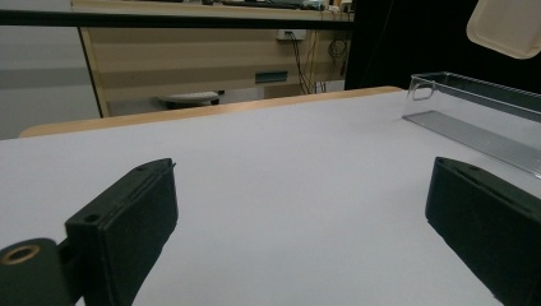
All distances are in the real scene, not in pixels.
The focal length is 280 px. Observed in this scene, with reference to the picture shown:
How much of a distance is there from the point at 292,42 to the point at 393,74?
1.932 ft

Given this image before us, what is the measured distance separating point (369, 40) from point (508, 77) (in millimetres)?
666

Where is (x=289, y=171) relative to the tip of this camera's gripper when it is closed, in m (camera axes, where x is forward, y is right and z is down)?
(0.200, 0.011, 0.013)

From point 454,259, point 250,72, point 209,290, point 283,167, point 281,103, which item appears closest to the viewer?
point 209,290

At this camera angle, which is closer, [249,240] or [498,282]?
[498,282]

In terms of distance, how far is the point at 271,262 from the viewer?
0.667 ft

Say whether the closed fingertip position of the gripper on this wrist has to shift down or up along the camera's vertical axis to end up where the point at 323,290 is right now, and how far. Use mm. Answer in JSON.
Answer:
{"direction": "down", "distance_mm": 85}

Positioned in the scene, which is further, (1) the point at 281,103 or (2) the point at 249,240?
(1) the point at 281,103

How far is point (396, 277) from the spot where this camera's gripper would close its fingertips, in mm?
141

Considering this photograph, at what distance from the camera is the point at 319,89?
1.836 metres

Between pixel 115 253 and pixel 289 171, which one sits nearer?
pixel 115 253

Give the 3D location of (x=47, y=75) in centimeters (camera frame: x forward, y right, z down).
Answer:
(112.4, -91.4, -31.6)

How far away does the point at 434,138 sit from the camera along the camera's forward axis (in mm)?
416

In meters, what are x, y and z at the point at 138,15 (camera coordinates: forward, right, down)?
(0.942, -0.455, -0.470)

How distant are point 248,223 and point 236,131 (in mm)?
185

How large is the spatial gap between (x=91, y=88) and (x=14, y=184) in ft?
3.793

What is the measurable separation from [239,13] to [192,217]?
1330 millimetres

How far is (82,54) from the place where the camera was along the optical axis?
3.772ft

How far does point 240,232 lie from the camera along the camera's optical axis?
22.7 cm

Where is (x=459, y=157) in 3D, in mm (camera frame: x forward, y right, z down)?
(366, 251, 6)

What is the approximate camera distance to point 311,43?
165.5cm

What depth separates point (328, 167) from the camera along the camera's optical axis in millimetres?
324

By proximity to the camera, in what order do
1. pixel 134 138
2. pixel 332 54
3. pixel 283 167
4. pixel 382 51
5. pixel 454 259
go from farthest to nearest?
pixel 332 54, pixel 382 51, pixel 134 138, pixel 283 167, pixel 454 259

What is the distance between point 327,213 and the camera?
253 mm

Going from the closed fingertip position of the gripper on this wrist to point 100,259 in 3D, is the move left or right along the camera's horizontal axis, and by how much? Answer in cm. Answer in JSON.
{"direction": "left", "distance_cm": 4.6}

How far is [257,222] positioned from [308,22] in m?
1.193

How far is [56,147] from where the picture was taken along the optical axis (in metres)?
0.326
